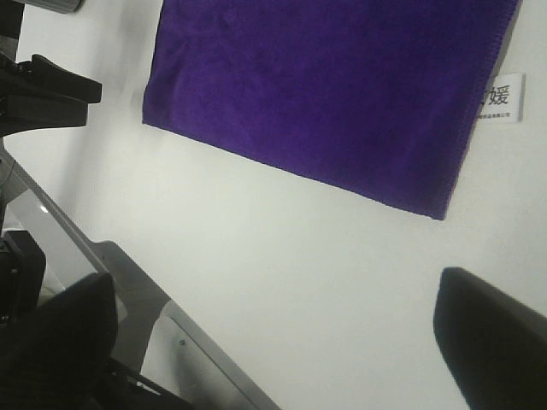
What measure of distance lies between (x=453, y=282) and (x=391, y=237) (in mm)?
133

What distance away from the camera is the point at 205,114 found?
0.347 m

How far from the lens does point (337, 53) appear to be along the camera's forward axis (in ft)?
0.872

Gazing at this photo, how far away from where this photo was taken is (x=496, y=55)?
20.5 centimetres

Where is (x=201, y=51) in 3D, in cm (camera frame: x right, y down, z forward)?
(-5.9, -11.3, 35.1)

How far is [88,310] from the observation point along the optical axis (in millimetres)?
103

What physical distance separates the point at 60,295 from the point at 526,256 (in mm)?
194

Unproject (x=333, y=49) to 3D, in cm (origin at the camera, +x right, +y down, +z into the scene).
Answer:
(3.7, -8.8, 26.7)

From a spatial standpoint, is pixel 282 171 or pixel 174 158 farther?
pixel 174 158

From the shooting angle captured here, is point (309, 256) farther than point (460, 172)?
Yes

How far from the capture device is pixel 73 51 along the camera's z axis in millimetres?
505

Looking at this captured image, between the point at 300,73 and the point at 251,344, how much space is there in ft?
0.642

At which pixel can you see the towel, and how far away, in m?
(333,85), 0.268 m

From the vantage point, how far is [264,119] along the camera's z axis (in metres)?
0.305

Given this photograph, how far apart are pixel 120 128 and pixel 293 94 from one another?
0.225 meters

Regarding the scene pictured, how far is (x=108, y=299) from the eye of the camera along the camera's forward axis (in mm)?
115

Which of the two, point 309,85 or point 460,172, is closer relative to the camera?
point 460,172

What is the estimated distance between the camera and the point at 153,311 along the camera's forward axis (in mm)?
393
